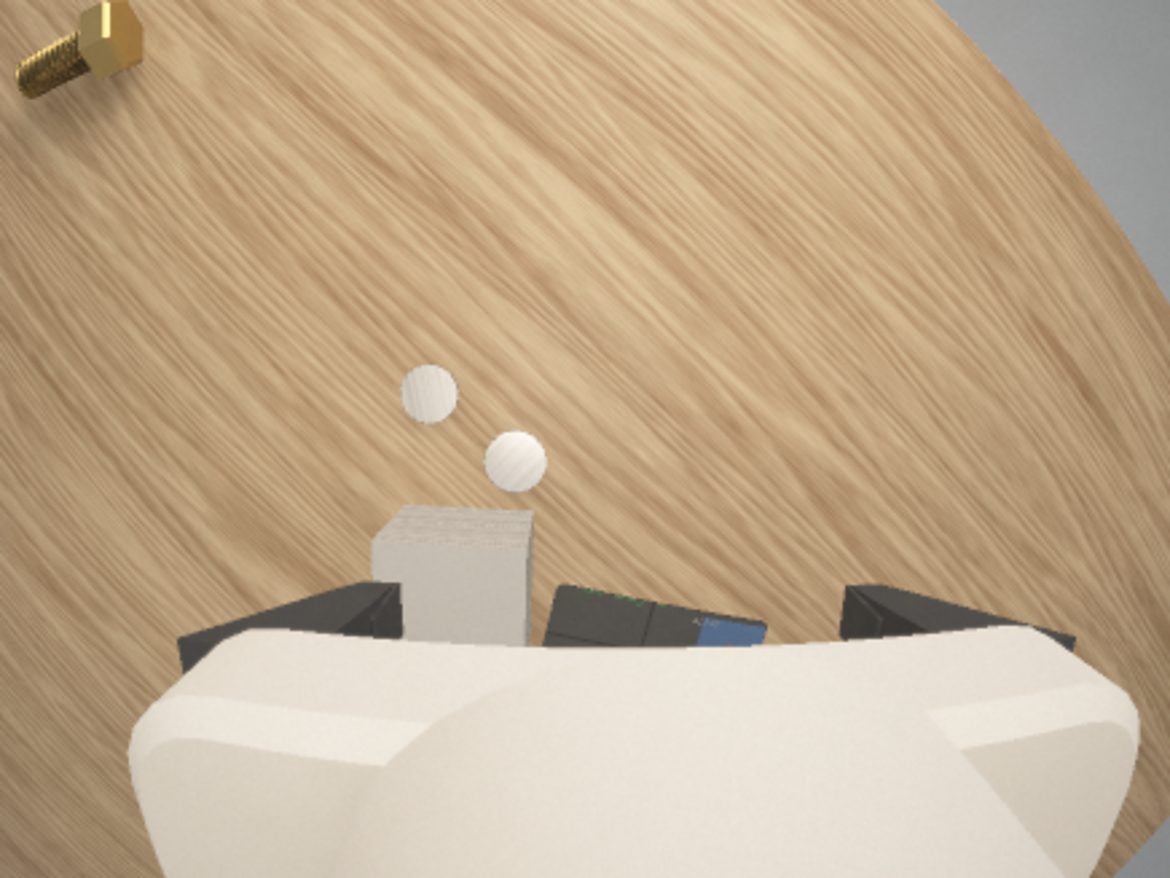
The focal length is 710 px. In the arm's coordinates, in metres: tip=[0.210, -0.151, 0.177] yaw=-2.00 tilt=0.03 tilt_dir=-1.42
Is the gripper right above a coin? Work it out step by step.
Coin: pixel (516, 460)
Spot straight below the gripper: (601, 498)
Gap right in the picture ≈ -0.032 m
Gap up in the picture ≈ 0.014 m
Picture right, in the arm's axes = (cos(yaw), sin(yaw)) = (cos(-2.00), sin(-2.00)) = (-0.416, -0.909)
Picture up, in the arm's axes = (-sin(yaw), cos(yaw)) = (0.909, -0.416)
Move = gap right × picture right + gap up × picture up = -0.032 × (-0.416, -0.909) + 0.014 × (0.909, -0.416) = (0.026, 0.023) m
Goal = tip + move = (0.210, -0.151) + (0.026, 0.023) = (0.236, -0.128) m
Length of the move = √(0.026² + 0.023²) = 0.035 m
Lined up (within 0.02 m)? 0.035 ≥ 0.02, so no
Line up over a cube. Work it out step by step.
Cube: pixel (460, 573)
Spot straight below the gripper: (601, 498)
Gap right in the picture ≈ -0.046 m
Gap up in the picture ≈ -0.013 m
Picture right, in the arm's axes = (cos(yaw), sin(yaw)) = (cos(-2.00), sin(-2.00)) = (-0.416, -0.909)
Picture up, in the arm's axes = (-sin(yaw), cos(yaw)) = (0.909, -0.416)
Move = gap right × picture right + gap up × picture up = -0.046 × (-0.416, -0.909) + (-0.013) × (0.909, -0.416) = (0.007, 0.047) m
Goal = tip + move = (0.210, -0.151) + (0.007, 0.047) = (0.217, -0.104) m
Length of the move = √(0.007² + 0.047²) = 0.048 m
Already lined up (within 0.02 m)? 0.048 ≥ 0.02, so no
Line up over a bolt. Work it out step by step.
Bolt: pixel (95, 46)
Spot straight below the gripper: (601, 498)
Gap right in the picture ≈ -0.205 m
Gap up in the picture ≈ 0.177 m
Picture right, in the arm's axes = (cos(yaw), sin(yaw)) = (cos(-2.00), sin(-2.00)) = (-0.416, -0.909)
Picture up, in the arm's axes = (-sin(yaw), cos(yaw)) = (0.909, -0.416)
Move = gap right × picture right + gap up × picture up = -0.205 × (-0.416, -0.909) + 0.177 × (0.909, -0.416) = (0.246, 0.113) m
Goal = tip + move = (0.210, -0.151) + (0.246, 0.113) = (0.456, -0.038) m
Length of the move = √(0.246² + 0.113²) = 0.271 m
Already lined up (within 0.02 m)? 0.271 ≥ 0.02, so no
